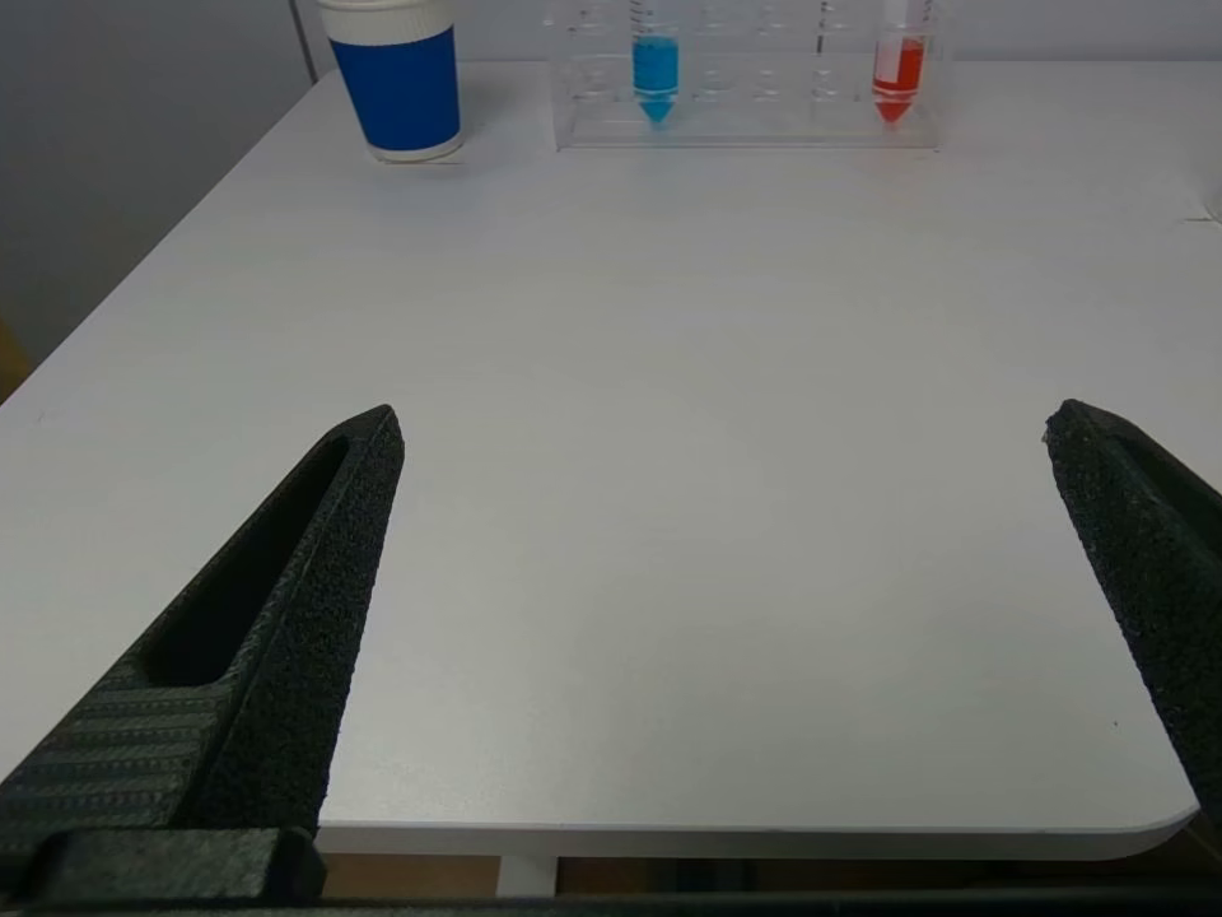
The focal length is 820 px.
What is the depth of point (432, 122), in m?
0.50
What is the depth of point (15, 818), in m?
0.06
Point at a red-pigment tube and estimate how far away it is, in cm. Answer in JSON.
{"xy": [896, 70], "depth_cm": 50.0}
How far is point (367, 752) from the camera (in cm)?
22.6
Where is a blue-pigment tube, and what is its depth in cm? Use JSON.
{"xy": [654, 70], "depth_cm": 50.9}
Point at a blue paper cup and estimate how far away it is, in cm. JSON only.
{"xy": [399, 77], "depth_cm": 47.5}
